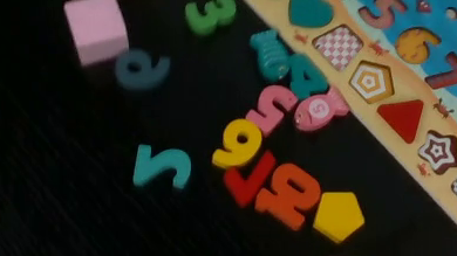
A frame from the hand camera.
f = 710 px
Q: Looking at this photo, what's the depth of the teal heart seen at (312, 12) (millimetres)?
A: approximately 594 mm
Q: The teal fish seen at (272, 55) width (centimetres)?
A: approximately 2.3 cm
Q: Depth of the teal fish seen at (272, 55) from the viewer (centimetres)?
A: approximately 56.2 cm
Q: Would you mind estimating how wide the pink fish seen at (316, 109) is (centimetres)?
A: approximately 2.5 cm
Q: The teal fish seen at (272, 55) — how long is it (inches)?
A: approximately 1.6 in
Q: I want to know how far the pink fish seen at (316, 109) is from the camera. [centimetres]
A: approximately 54.9 cm
